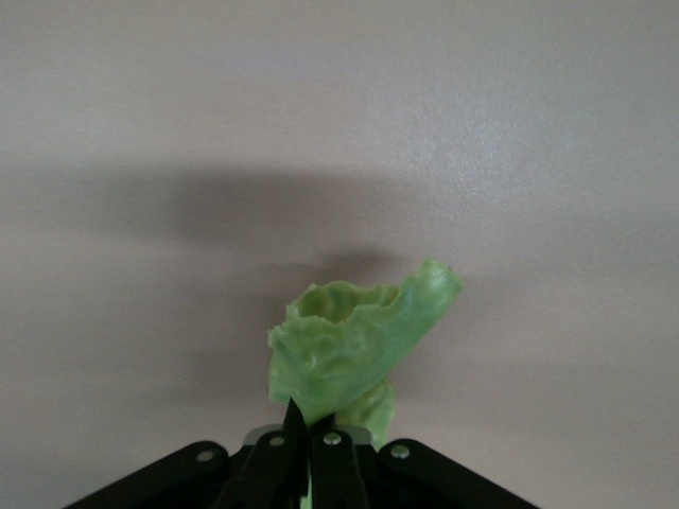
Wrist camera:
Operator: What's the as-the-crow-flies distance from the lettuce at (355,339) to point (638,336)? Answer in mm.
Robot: 142
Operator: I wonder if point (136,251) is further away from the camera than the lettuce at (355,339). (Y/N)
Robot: Y
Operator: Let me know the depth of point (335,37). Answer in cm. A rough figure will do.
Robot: 16
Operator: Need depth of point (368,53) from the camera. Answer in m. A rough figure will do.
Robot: 0.16
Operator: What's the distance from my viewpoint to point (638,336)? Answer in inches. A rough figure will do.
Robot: 7
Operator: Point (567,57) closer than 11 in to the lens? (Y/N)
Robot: Y
